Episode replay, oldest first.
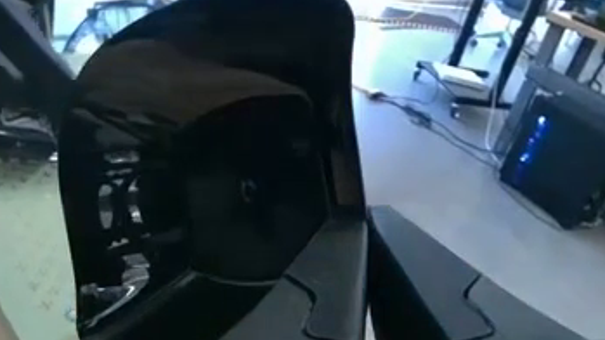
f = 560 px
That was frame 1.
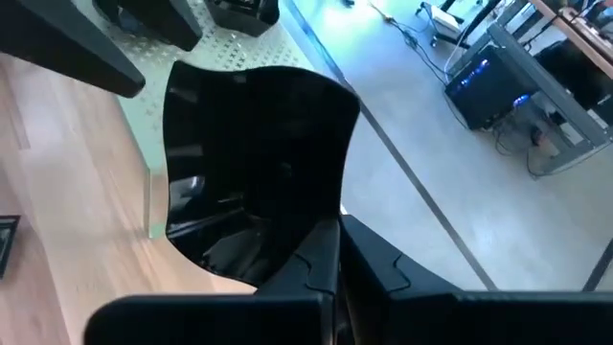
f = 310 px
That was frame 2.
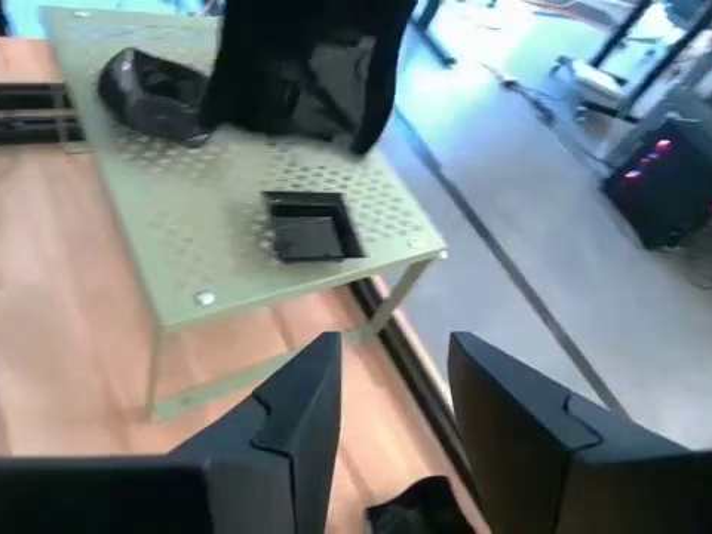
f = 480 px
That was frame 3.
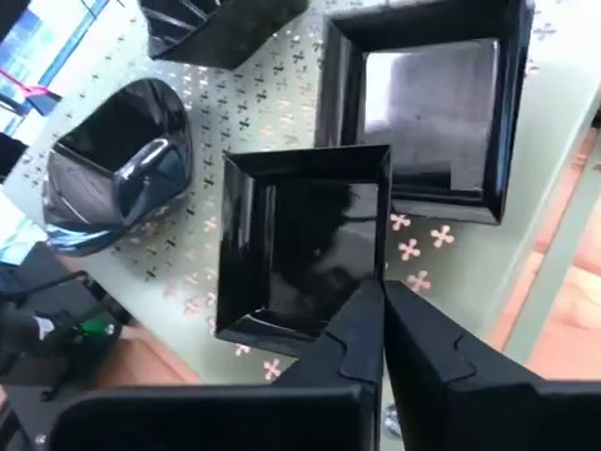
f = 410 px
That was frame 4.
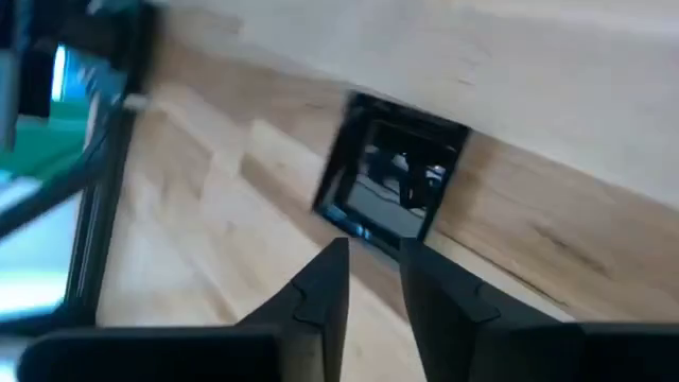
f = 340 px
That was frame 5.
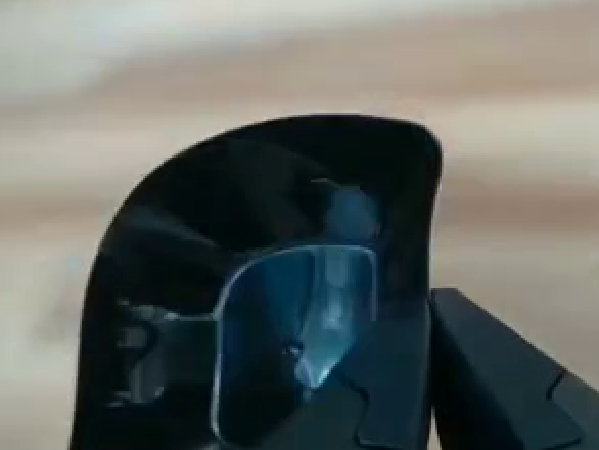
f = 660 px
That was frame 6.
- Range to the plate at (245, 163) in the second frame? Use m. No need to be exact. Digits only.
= 0.13
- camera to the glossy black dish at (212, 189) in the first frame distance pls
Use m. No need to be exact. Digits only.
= 0.13
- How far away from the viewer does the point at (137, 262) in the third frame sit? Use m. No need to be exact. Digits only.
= 0.28
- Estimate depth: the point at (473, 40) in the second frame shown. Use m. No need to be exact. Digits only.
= 3.10
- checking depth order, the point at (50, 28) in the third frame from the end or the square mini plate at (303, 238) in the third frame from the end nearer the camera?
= square mini plate at (303, 238) in the third frame from the end
